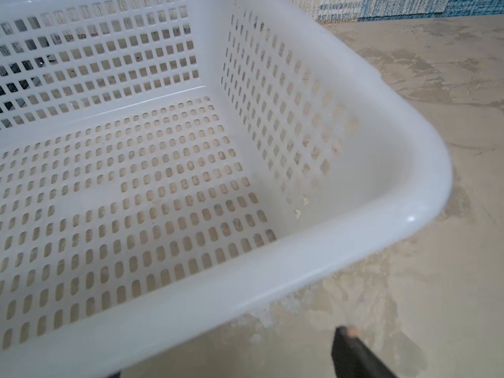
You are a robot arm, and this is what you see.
Based on this wrist cam shot, is the white perforated plastic basket at pixel <118, 129> left of where the TCP is now?

yep

How much more forward travel do the fingers need to be level with the white perforated plastic basket at pixel <118, 129>? [cm] Tell me briefly.

Approximately 18.5 cm.

